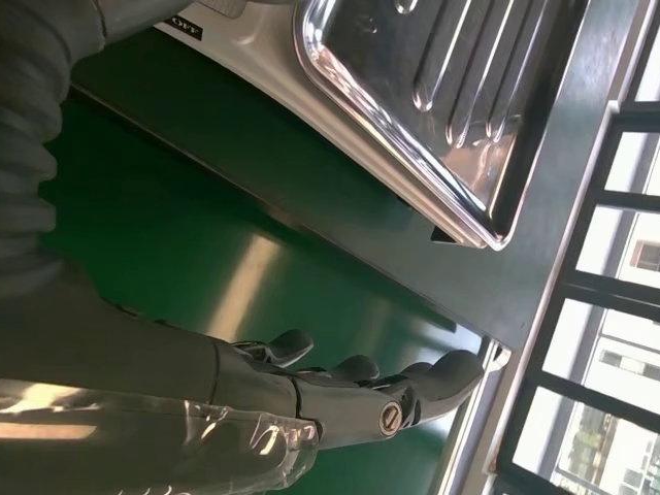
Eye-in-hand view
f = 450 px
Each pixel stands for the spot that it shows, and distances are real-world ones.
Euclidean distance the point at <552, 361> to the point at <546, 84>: 2.1m.
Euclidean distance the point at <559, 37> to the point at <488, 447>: 2.1m.
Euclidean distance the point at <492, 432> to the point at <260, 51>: 2.2m.
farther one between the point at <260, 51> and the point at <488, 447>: The point at <488, 447>.
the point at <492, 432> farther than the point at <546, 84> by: 1.7m.
